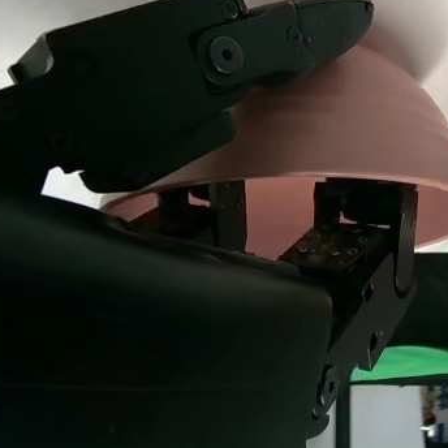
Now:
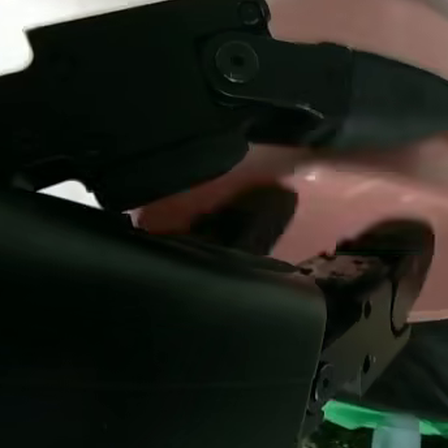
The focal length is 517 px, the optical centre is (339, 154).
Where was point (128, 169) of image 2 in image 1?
on the gripper
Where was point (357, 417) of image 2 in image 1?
out of view
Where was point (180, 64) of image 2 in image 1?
on the gripper
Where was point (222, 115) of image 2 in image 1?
on the gripper
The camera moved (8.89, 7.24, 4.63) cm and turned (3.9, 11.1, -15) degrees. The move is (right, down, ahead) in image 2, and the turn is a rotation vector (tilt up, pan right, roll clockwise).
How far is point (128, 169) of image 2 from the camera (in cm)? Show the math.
In image 1: it moves with the camera, so can't triangulate
Estimated depth ≈ 8.0 cm
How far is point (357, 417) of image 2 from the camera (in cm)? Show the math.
In image 1: out of view, so can't triangulate
Estimated depth ≈ 87.7 cm
